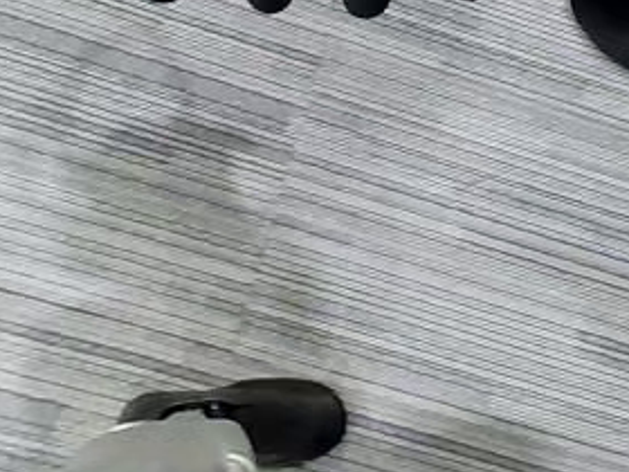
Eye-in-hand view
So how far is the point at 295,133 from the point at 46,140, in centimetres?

21.3 centimetres.

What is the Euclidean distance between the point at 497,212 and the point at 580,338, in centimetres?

13.9 centimetres.

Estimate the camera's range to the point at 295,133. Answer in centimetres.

64.0 centimetres.

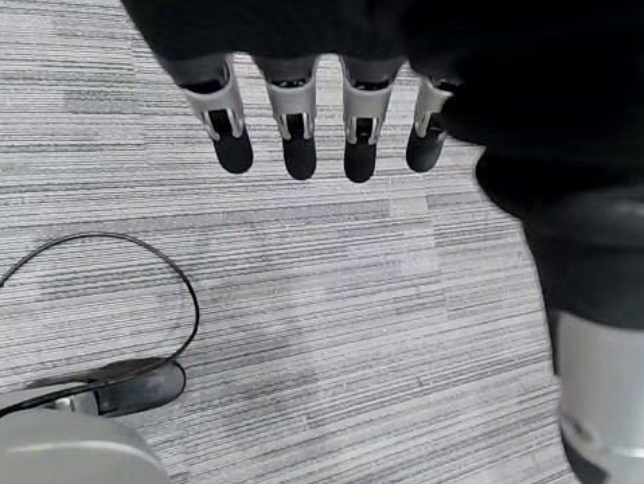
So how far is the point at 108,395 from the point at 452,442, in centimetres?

54.6 centimetres.

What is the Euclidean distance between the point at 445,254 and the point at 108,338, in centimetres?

55.6 centimetres.

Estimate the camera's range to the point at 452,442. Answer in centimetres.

70.9 centimetres.

